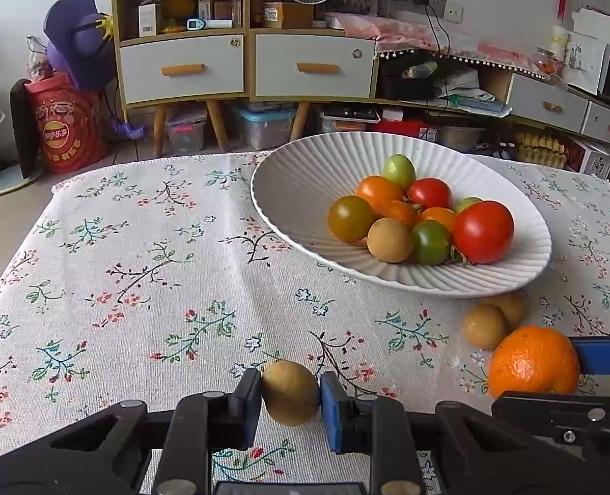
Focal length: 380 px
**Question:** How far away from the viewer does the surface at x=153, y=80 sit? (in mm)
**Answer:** 970

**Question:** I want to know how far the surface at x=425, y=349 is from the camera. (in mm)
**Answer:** 195

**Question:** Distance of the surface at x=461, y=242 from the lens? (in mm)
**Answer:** 209

